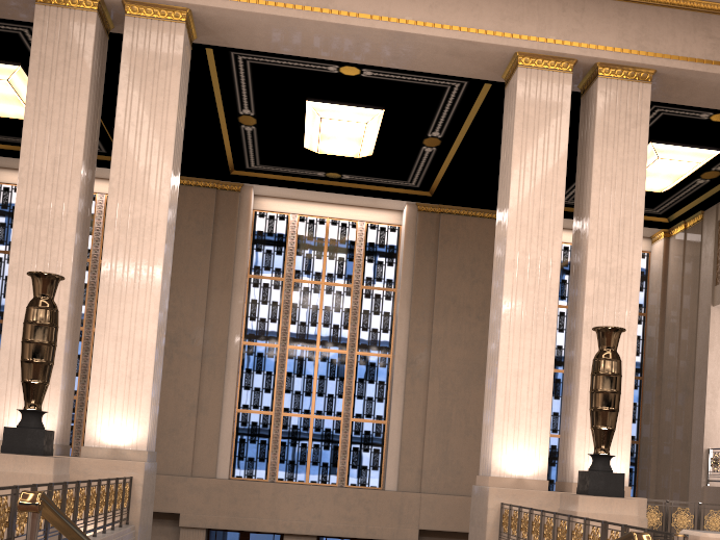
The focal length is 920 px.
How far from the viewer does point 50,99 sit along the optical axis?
11.3 meters

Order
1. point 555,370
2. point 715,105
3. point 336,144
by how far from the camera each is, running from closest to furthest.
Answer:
1. point 715,105
2. point 336,144
3. point 555,370

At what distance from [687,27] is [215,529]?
1161cm

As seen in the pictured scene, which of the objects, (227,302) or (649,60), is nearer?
(649,60)

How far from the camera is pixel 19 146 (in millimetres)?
17695

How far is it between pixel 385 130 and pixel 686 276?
674 cm

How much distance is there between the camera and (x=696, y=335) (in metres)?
16.8

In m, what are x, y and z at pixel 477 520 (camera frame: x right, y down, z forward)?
(1.43, 3.05, 10.90)

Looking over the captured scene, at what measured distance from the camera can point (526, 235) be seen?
11.4 meters

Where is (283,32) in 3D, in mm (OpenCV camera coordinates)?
(-929, -2879, 11959)

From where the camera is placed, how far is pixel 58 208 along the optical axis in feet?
36.1

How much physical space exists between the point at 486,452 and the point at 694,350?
7.36 m

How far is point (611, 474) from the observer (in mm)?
9406

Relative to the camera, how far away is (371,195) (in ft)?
59.7

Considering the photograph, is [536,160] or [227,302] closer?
[536,160]

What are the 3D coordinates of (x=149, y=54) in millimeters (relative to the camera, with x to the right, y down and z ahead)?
(-2473, -2496, 11482)

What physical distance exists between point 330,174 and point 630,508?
10.0 meters

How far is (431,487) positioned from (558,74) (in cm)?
856

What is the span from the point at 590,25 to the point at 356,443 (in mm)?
9341

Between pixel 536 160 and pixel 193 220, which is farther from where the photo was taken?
pixel 193 220

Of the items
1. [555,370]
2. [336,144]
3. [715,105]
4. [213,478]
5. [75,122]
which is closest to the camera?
[75,122]

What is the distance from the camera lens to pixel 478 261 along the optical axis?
18242 millimetres

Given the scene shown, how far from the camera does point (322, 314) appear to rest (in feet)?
60.5
